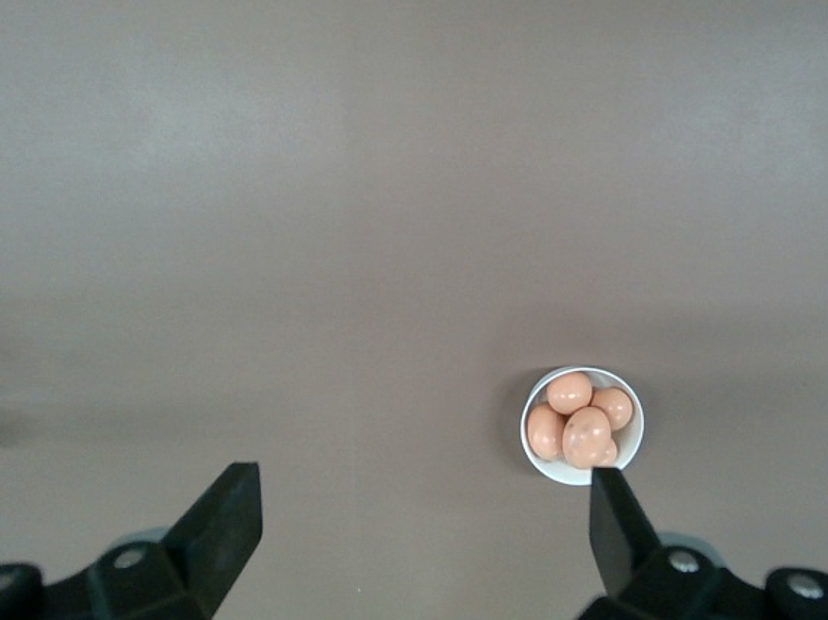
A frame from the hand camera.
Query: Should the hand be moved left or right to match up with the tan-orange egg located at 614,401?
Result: right
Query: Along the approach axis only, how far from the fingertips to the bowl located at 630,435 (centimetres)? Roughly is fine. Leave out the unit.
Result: 37
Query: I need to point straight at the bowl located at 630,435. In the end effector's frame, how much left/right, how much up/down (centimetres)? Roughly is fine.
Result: 17 right and 14 down
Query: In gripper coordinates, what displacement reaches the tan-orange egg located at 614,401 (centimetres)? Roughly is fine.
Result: 16 right, 11 down and 36 forward
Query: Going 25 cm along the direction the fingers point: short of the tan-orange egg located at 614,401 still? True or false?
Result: True.
